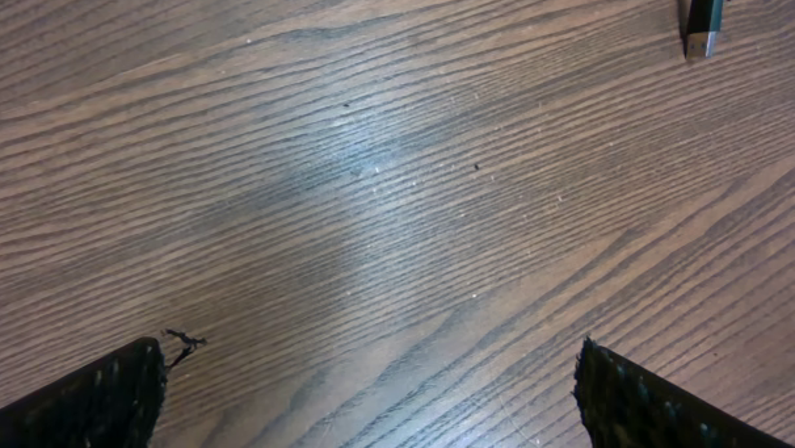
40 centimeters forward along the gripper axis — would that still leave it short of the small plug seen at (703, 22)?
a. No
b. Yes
a
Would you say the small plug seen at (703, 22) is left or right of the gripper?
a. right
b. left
a
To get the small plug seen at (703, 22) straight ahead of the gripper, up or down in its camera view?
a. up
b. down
a
